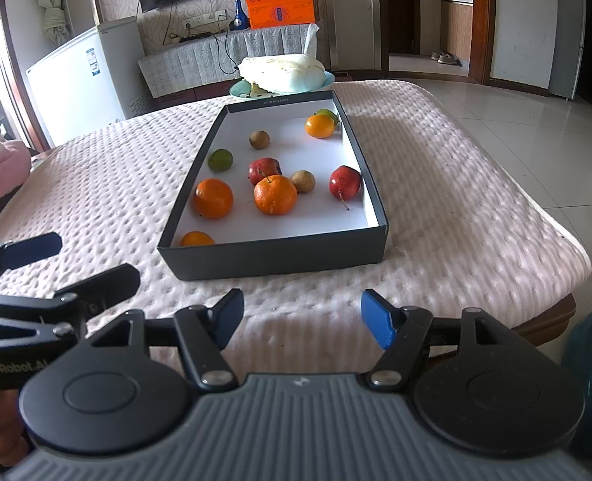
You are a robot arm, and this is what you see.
I'd like the distance from the camera to pixel [230, 43]. (in cm) Just the number.
143.4
Of pixel [319, 171] and pixel [231, 20], which one is farther from the camera?
pixel [231, 20]
What depth would a depth sensor at the camera report for pixel [244, 144] in cm? Just the number.
37.9
